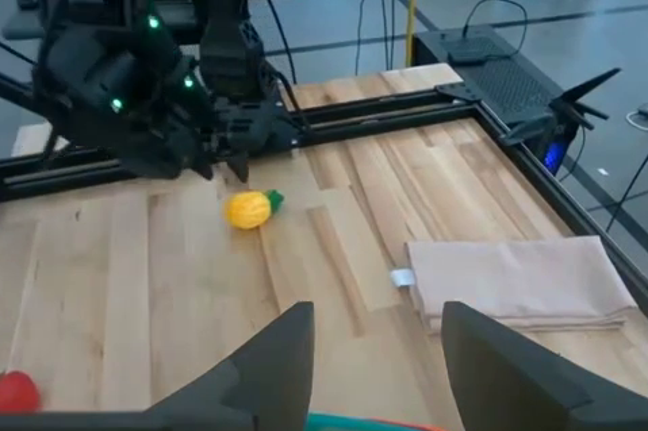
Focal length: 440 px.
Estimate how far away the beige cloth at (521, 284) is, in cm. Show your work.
Actual span ≈ 23.1 cm
Endpoints: (411, 288), (621, 282)
Span in pixels = √((621 - 411)² + (288 - 282)²) = 210 px
Depth = focal length · actual span / span in pixels = 440 · 23.1 / 210 = 48.4 cm
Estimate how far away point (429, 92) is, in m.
0.754
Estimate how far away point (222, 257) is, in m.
0.533
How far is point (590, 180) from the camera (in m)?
1.924
